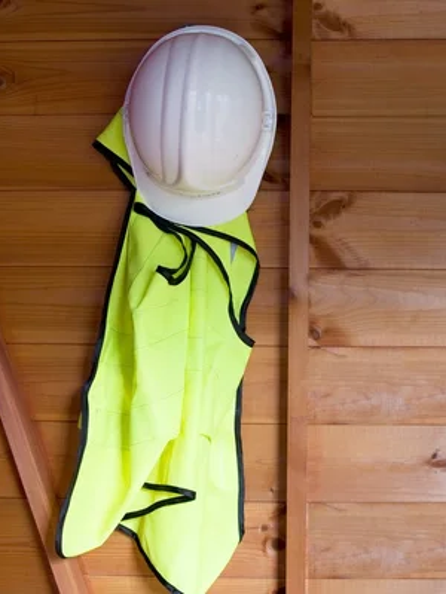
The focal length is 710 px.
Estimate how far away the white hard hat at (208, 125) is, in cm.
127.4
